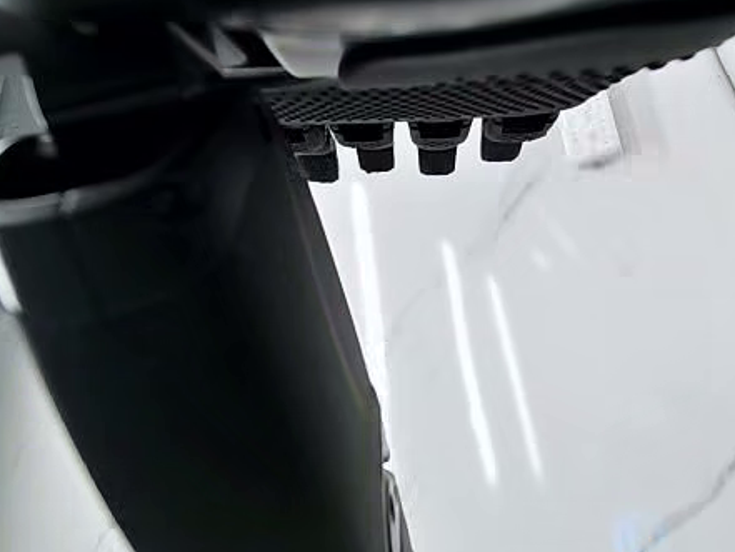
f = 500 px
From where this photo was taken, how far away is the spot at pixel x=562, y=250?
A) 33.5 cm
B) 72.1 cm
C) 15.5 cm
D) 7.2 cm
B

For this image, determine the depth of the spot at pixel x=310, y=177.
A) 26.8 cm
B) 14.2 cm
B

Which object, the spot at pixel x=642, y=250 or the spot at pixel x=134, y=526, has more distance to the camera?
A) the spot at pixel x=642, y=250
B) the spot at pixel x=134, y=526
A

Compute the depth of the spot at pixel x=322, y=139 in camera coordinates.
A) 1.4 cm
B) 11.9 cm
C) 2.8 cm
D) 5.8 cm
B

How far away from the viewer does the spot at pixel x=560, y=69 sit?
A) 3.1 cm
B) 6.1 cm
B

How far is the spot at pixel x=562, y=250 away from the spot at pixel x=134, y=526?
A) 73.5 cm
B) 18.0 cm
C) 148.7 cm
D) 36.3 cm
A

Tell me the distance from the viewpoint to the spot at pixel x=392, y=351.
A) 84.8 cm
B) 60.5 cm
A

